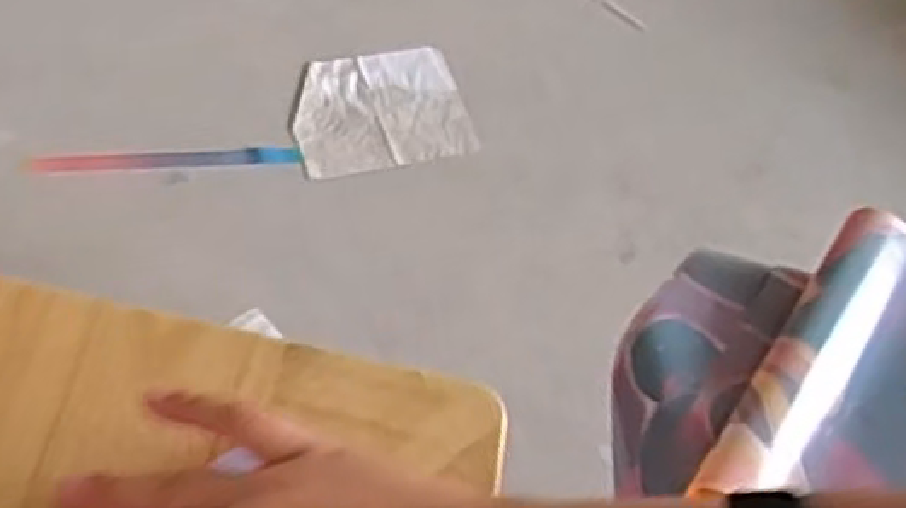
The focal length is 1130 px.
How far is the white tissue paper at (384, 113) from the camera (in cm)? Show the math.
Edges: (290, 128), (462, 98)
Physical span ≈ 19.1 cm
Apparent span = √((462 − 290)² + (128 − 98)²) = 175 px
Depth = focal length × physical span ÷ apparent span = 1130 × 19.1 ÷ 175 = 123.3 cm
